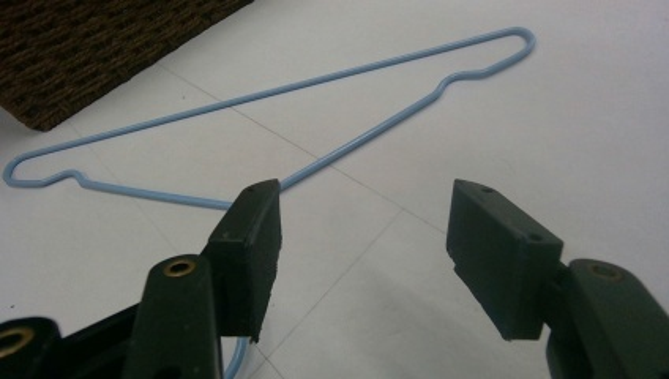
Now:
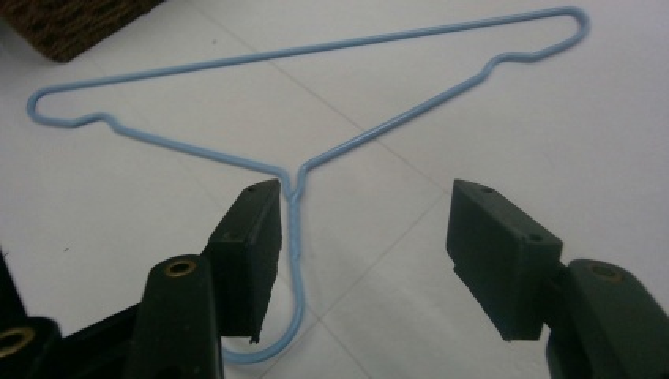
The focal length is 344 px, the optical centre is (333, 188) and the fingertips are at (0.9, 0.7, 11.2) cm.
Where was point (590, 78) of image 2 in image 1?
[543, 85]
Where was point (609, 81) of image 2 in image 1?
[562, 86]
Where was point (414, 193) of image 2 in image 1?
[370, 213]
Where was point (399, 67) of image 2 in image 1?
[354, 97]
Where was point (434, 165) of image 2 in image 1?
[390, 183]
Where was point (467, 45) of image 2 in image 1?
[419, 70]
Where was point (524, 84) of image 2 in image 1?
[477, 98]
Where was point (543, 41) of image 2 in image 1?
[492, 59]
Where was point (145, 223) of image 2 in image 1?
[98, 271]
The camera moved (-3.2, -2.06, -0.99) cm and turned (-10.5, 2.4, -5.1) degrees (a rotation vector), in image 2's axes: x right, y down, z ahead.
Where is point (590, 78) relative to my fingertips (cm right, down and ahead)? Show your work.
In image 1: (543, 85)
Lens distortion: small
With the camera's turn undone = (543, 85) rotated by (10.5, -2.4, 5.1) degrees = (549, 35)
Parallax in y = 35 − 78 = -43 px
Pixels from centre = 35 − 188 = -153 px
Depth = (focal length × move down − pixels from centre × move ahead) / parallax = (344 × (-2.06) − (-153) × (-0.99)) / (-43) = (-708.64 − 151.47) / (-43) = -860.11 / (-43) = 20.0 cm
Right of the camera ≈ 15.1 cm
Down from the camera ≈ -6.5 cm
From the fingertips = (right, down, depth) − fingertips = (15.1, -6.5, 20.0) − (0.9, 0.7, 11.2) = (14.2, -7.2, 8.8) cm
Is that point where the fingertips would close? no
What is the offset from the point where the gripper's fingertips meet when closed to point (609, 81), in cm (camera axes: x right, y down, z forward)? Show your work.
In image 1: (562, 86)
Lens distortion: small
With the camera's turn undone = (562, 86) rotated by (10.5, -2.4, 5.1) degrees = (568, 39)
Parallax in y = 39 − 81 = -42 px
Pixels from centre = 39 − 188 = -149 px
Depth = (focal length × move down − pixels from centre × move ahead) / parallax = (344 × (-2.06) − (-149) × (-0.99)) / (-42) = (-708.64 − 147.51) / (-42) = -856.15 / (-42) = 20.4 cm
Right of the camera ≈ 16.5 cm
Down from the camera ≈ -6.5 cm
From the fingertips = (right, down, depth) − fingertips = (16.5, -6.5, 20.4) − (0.9, 0.7, 11.2) = (15.6, -7.2, 9.2) cm
Is that point where the fingertips would close? no
